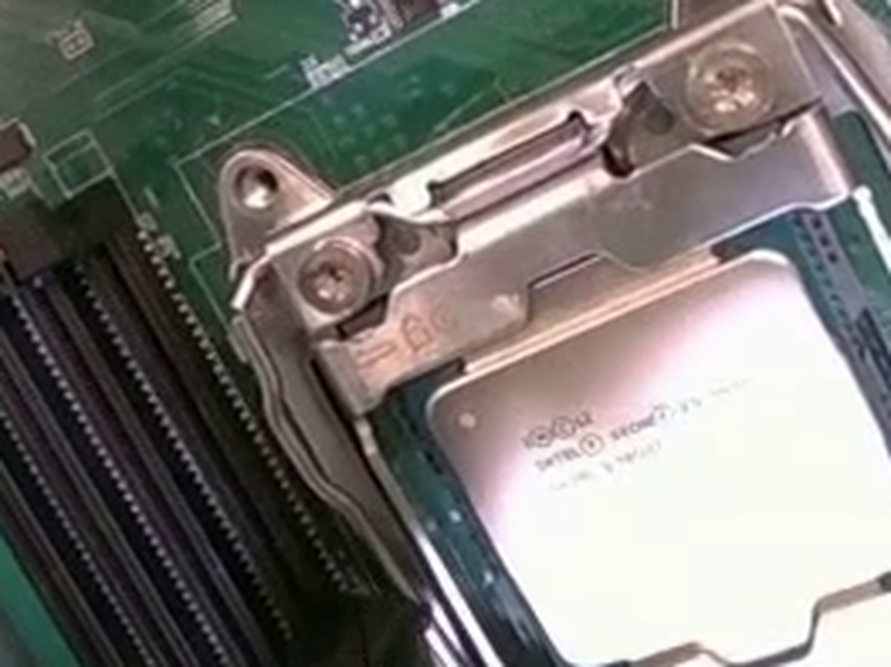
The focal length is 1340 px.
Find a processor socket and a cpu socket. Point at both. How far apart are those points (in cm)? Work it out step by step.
Processor socket: pixel (618, 448), depth ~ 14.6 cm
Cpu socket: pixel (702, 441), depth ~ 14.3 cm
Gap in the image plane ~ 0.8 cm
Depth gap = 14.6 - 14.3 = 0.3 cm
Straight-line distance = sqrt(gap in the image plane**2 + depth gap**2) = sqrt(0.8**2 + 0.3**2) = 0.9 cm
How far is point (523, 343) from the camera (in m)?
0.147
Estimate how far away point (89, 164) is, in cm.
16.3
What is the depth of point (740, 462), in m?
0.143
